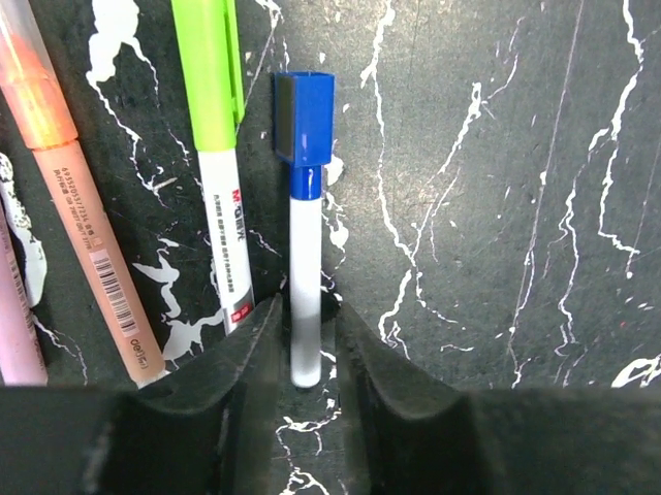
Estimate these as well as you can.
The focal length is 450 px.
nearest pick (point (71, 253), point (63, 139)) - Point (63, 139)
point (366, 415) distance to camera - 3.0 inches
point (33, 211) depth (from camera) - 4.8 inches
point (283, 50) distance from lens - 4.6 inches
